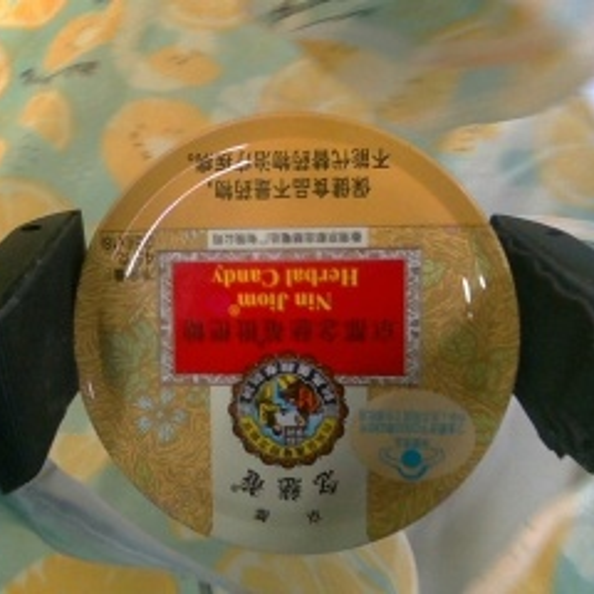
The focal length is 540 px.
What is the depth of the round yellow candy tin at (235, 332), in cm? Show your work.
True size: about 6.6 cm
Edge pixels: (77, 332), (518, 332)
Size in pixels = 518 - 77 = 441 px
Depth = focal length * true size / size in pixels = 540 * 6.6 / 441 = 8.1 cm
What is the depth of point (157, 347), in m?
0.079
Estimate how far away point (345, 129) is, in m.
0.078
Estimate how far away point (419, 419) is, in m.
0.079
